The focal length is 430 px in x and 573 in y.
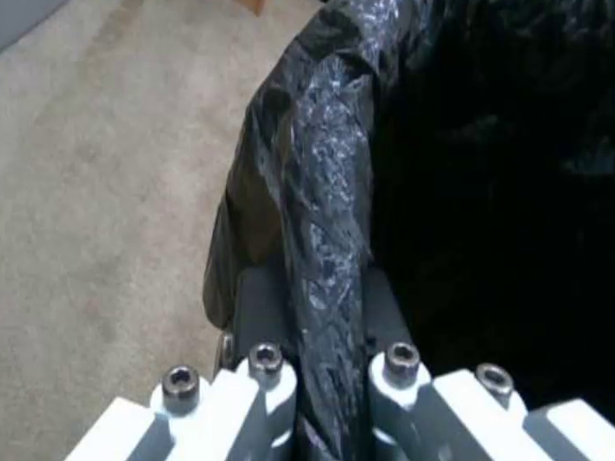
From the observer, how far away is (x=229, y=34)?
1.08m

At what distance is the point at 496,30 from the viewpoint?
6.46 inches

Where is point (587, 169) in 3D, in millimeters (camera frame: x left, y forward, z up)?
(-124, 201, 20)

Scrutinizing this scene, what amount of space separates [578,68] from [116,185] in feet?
1.99

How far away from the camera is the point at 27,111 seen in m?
0.63

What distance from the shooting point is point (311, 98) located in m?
0.11

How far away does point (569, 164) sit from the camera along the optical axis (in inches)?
7.88

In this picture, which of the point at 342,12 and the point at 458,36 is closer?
the point at 342,12

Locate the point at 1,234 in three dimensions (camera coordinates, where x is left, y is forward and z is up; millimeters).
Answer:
(383, 498, -3)

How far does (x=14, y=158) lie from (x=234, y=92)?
474 mm

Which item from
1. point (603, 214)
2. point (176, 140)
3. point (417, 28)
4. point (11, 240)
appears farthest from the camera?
point (176, 140)

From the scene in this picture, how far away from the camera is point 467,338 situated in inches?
9.62

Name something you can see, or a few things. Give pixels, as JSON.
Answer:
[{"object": "crinkled black bag", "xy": [337, 166]}]

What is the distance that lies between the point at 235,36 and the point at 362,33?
3.431 ft

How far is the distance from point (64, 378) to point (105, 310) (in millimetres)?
86

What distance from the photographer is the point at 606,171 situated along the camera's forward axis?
0.20m

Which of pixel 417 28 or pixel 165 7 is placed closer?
pixel 417 28

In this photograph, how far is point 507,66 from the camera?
0.567 feet
